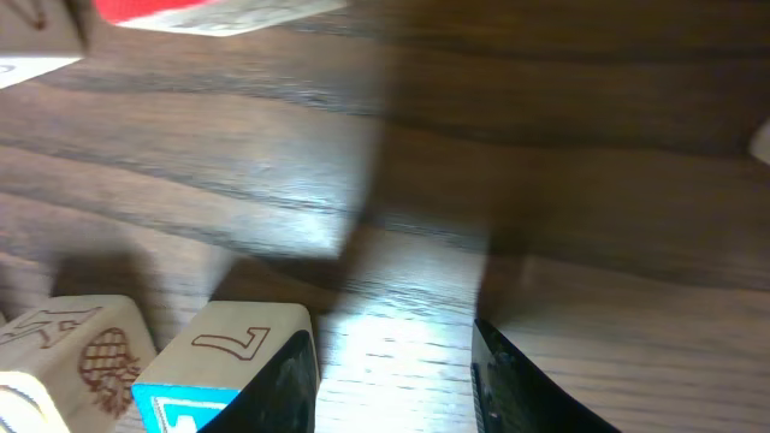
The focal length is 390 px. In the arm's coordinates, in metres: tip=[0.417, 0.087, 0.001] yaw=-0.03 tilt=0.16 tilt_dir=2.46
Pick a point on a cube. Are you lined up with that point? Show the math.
Cube: at (76, 347)
Spot straight below the gripper: (385, 331)
Error right in the picture ≈ -0.073 m
Error up in the picture ≈ 0.003 m
Picture right, in the arm's axes = (cos(yaw), sin(yaw)) = (cos(-0.03), sin(-0.03)) = (1.000, -0.030)
Picture up, in the arm's axes = (-sin(yaw), cos(yaw)) = (0.030, 1.000)
Move = error right × picture right + error up × picture up = -0.073 × (1.000, -0.030) + 0.003 × (0.030, 1.000) = (-0.073, 0.005) m
Target = tip + move = (0.417, 0.087) + (-0.073, 0.005) = (0.344, 0.092) m
Length of the move = √((-0.073)² + 0.005²) = 0.073 m
Lined up (within 0.02 m)? 0.073 ≥ 0.02, so no
